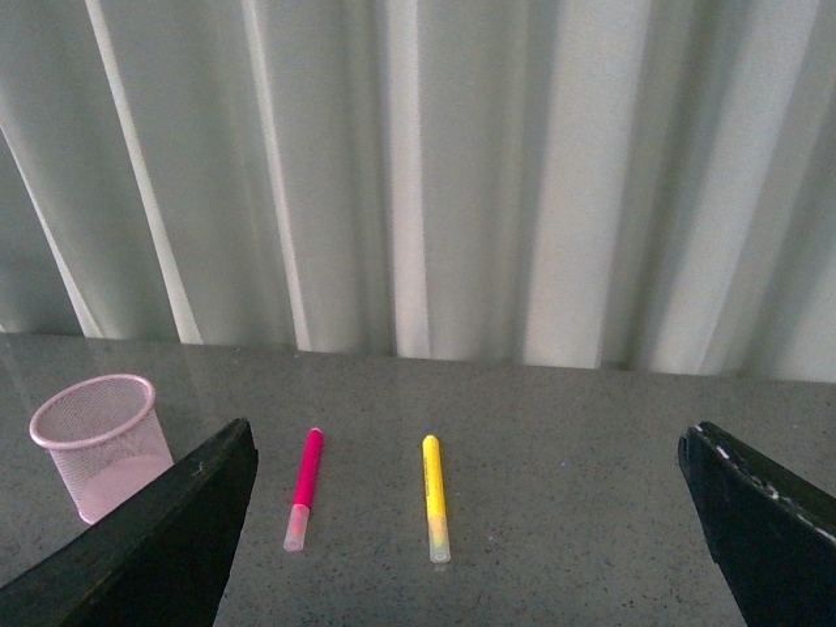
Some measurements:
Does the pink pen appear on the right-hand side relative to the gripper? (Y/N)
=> N.
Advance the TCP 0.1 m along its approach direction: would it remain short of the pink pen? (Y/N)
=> Y.
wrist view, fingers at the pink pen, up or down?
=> down
